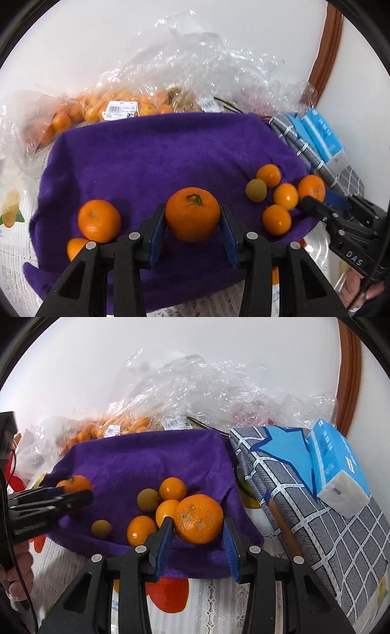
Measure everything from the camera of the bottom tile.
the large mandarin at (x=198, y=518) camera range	10.6 cm
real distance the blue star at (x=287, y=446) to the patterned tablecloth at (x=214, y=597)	22.4 cm
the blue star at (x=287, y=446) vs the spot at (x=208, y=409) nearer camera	the blue star at (x=287, y=446)
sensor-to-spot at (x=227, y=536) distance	9.7 cm
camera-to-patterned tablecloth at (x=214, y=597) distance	11.0 cm
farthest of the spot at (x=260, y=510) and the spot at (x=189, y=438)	the spot at (x=189, y=438)
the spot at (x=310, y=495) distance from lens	14.3 cm
